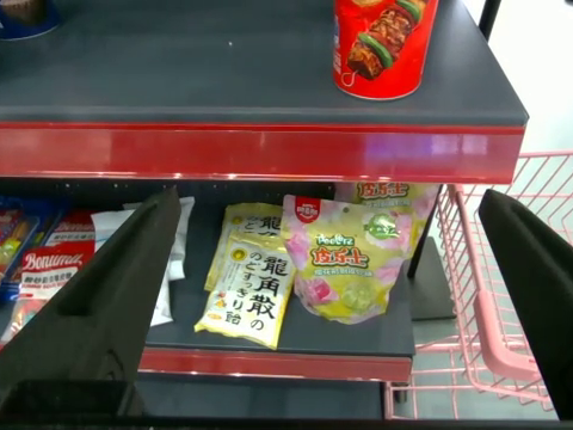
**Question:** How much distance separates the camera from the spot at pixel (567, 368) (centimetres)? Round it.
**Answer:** ~8cm

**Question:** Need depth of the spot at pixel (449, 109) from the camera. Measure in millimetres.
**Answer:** ~264mm

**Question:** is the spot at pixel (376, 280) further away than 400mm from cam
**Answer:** Yes

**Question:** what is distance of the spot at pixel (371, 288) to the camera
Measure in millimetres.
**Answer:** ~574mm

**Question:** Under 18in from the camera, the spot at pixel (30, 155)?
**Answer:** Yes

